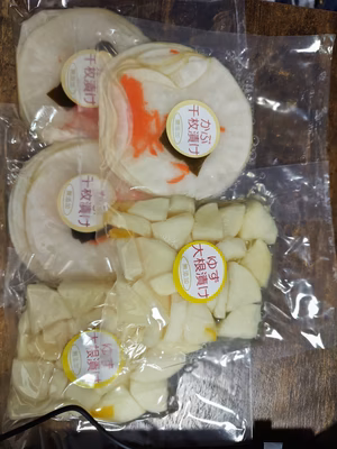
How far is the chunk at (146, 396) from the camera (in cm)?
24.8
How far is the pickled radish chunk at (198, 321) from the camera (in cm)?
24.5
